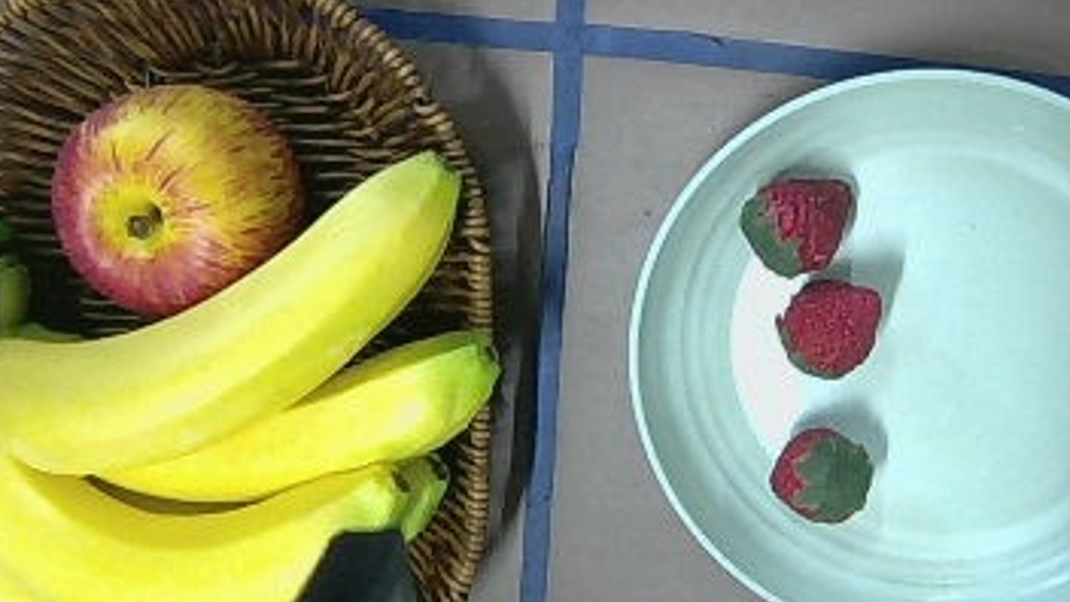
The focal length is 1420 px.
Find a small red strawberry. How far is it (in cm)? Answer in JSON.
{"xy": [819, 475], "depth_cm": 46.1}
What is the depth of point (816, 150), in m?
0.456
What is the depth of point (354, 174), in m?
0.487
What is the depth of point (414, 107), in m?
0.450
